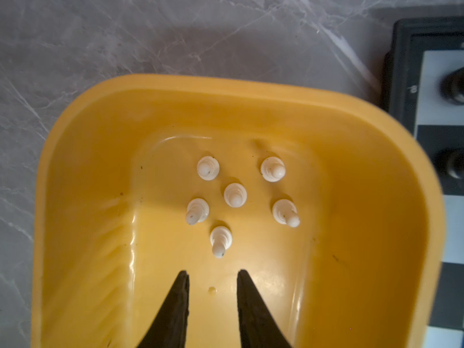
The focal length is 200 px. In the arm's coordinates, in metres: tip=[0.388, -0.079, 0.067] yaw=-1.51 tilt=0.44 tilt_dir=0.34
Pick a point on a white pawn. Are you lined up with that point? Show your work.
White pawn: pixel (284, 212)
Spot straight below the gripper: (218, 253)
Gap right in the image: about 0.042 m
Gap up in the image: about 0.026 m
Image right, in the arm's axes = (cos(yaw), sin(yaw)) = (cos(-1.51), sin(-1.51)) = (0.061, -0.998)
Image up, in the arm's axes = (-sin(yaw), cos(yaw)) = (0.998, 0.061)
Move = gap right * image right + gap up * image up = 0.042 * (0.061, -0.998) + 0.026 * (0.998, 0.061) = (0.029, -0.040) m
Goal = tip + move = (0.388, -0.079) + (0.029, -0.040) = (0.417, -0.119) m
Distance to move = sqrt(0.029^2 + (-0.040)^2) = 0.049 m
Lined up (within 0.02 m)? 0.049 >= 0.02, so no
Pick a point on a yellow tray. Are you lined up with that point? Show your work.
Yellow tray: pixel (344, 274)
Spot straight below the gripper: (218, 253)
Gap right in the image: about 0.071 m
Gap up in the image: about -0.003 m
Image right, in the arm's axes = (cos(yaw), sin(yaw)) = (cos(-1.51), sin(-1.51)) = (0.061, -0.998)
Image up, in the arm's axes = (-sin(yaw), cos(yaw)) = (0.998, 0.061)
Move = gap right * image right + gap up * image up = 0.071 * (0.061, -0.998) + (-0.003) * (0.998, 0.061) = (0.001, -0.071) m
Goal = tip + move = (0.388, -0.079) + (0.001, -0.071) = (0.389, -0.150) m
Distance to move = sqrt(0.001^2 + (-0.071)^2) = 0.071 m
Lined up (within 0.02 m)? 0.071 >= 0.02, so no
